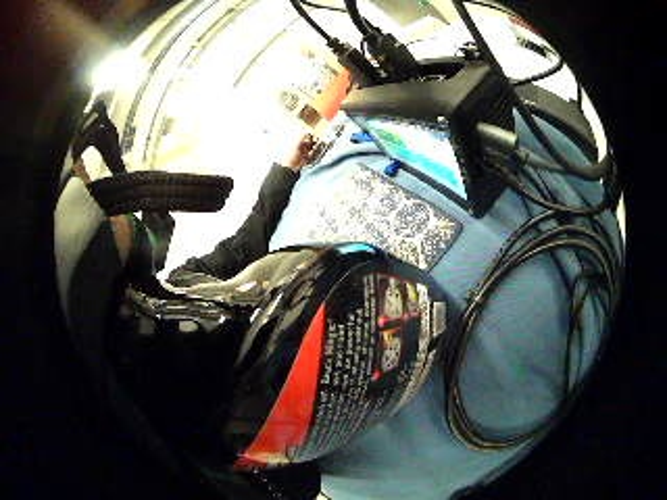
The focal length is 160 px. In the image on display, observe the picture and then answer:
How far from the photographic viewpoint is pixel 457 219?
115 mm

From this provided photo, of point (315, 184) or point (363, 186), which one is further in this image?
point (315, 184)

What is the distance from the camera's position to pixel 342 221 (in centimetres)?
22.2

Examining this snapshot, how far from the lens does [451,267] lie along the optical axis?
0.108m

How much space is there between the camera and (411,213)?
0.151m

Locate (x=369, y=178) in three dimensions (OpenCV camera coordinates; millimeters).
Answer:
(44, -88, 209)

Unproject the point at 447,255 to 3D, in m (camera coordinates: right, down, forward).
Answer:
(0.090, 0.012, 0.115)

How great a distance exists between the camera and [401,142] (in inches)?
4.28

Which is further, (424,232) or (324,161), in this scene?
(324,161)

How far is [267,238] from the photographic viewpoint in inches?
17.40

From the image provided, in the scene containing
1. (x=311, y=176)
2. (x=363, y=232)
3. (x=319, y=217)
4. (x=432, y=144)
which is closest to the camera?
(x=432, y=144)

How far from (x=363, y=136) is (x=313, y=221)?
176 millimetres

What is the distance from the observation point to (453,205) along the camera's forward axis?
4.84 inches

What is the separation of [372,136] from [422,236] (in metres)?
0.116

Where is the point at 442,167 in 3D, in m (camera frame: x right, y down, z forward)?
(0.072, -0.051, 0.090)

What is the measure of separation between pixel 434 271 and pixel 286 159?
491mm

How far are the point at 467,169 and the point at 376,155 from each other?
0.589 ft

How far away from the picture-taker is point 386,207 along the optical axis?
177mm

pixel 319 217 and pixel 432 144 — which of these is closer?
pixel 432 144

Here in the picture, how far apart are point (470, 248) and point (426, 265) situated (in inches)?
1.55

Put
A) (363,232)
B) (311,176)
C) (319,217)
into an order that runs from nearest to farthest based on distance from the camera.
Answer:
1. (363,232)
2. (319,217)
3. (311,176)

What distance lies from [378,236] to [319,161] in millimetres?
293

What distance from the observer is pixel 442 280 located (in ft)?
0.362
